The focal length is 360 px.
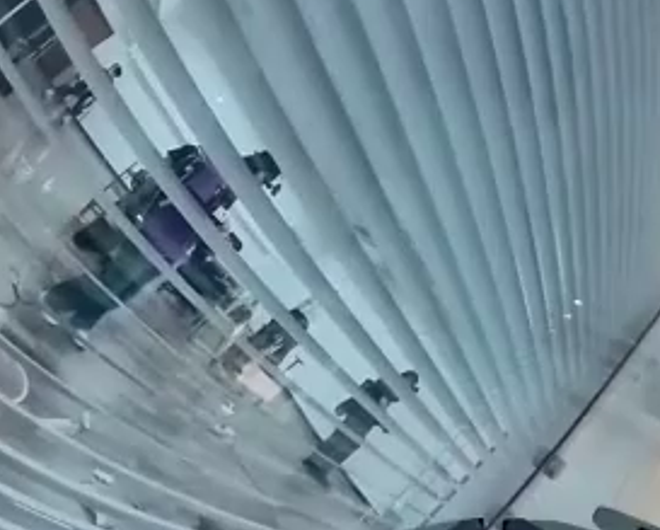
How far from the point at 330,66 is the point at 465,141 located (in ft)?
0.271

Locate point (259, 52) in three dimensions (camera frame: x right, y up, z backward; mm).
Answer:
(-31, 80, -143)

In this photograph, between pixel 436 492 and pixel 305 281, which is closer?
pixel 305 281

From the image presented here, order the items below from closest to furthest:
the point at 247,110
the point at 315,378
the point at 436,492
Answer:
1. the point at 247,110
2. the point at 315,378
3. the point at 436,492

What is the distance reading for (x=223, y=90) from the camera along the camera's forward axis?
143mm

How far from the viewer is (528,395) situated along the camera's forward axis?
0.304m

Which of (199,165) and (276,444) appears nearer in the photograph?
(199,165)

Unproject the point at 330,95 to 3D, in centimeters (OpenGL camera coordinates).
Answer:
(-0.3, 7.1, -15.9)

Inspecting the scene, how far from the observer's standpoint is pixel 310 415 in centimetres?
21.5

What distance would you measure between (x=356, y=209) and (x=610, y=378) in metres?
0.432

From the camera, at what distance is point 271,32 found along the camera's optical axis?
0.142 m

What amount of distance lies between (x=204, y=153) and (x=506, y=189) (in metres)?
0.169

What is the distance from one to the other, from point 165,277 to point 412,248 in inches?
4.72

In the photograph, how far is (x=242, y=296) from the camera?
177mm

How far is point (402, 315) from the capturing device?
8.52 inches

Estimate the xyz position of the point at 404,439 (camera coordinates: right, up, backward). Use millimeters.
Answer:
(49, -129, -252)

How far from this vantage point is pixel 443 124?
0.602 feet

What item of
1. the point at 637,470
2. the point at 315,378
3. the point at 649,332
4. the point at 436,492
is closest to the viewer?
the point at 315,378

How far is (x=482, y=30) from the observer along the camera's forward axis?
6.71 inches

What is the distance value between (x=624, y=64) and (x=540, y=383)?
12.05 inches

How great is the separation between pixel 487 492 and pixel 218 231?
0.366 meters

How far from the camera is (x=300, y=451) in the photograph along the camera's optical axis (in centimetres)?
22.0

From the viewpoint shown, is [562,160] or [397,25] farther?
[562,160]
